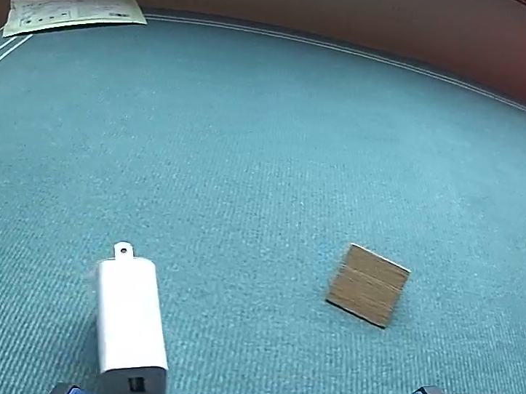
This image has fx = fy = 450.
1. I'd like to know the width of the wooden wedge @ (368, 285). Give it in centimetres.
3.0 centimeters.
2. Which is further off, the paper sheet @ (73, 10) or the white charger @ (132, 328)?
The paper sheet.
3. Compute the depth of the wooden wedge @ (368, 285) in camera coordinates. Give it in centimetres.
18.9 centimeters.
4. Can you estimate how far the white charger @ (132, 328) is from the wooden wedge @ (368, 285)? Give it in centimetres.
10.5 centimeters.
